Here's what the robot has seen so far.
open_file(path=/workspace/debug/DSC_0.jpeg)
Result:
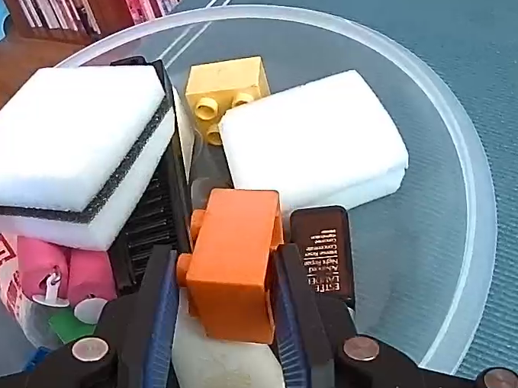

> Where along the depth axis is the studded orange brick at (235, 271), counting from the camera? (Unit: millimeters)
107 millimeters
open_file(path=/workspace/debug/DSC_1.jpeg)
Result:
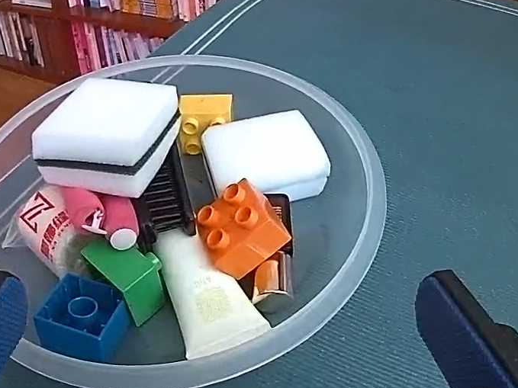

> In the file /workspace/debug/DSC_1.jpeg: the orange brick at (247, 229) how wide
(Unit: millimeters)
35 millimeters
